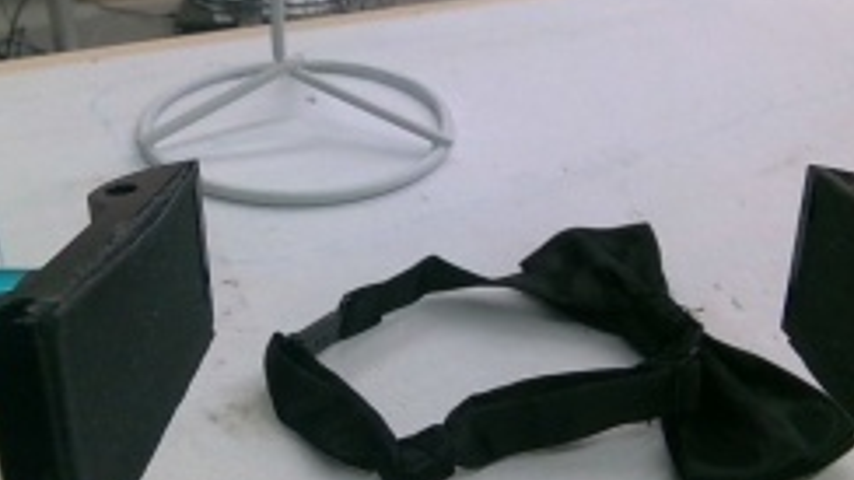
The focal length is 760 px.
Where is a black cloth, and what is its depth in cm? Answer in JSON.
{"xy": [754, 429], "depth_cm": 18.7}
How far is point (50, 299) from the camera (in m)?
0.066
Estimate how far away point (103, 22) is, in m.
1.771
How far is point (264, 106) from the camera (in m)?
0.359
